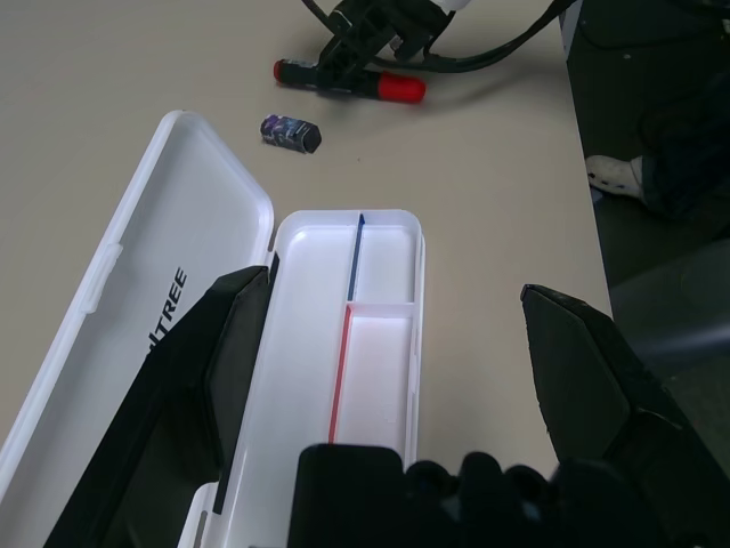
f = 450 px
[INFO] closer to camera (the spot at column 376, row 120 vs the spot at column 583, row 73): the spot at column 376, row 120
[INFO] more distant: the spot at column 720, row 48 or the spot at column 208, row 305: the spot at column 720, row 48
[INFO] the spot at column 521, row 240 distance from viewpoint: 25.4 cm
[INFO] depth at the spot at column 512, row 102: 31.1 cm
[INFO] the spot at column 554, row 348 range from camera: 10.1 cm
[INFO] 3D distance between the spot at column 376, row 120 and the spot at column 554, row 348: 26.2 cm
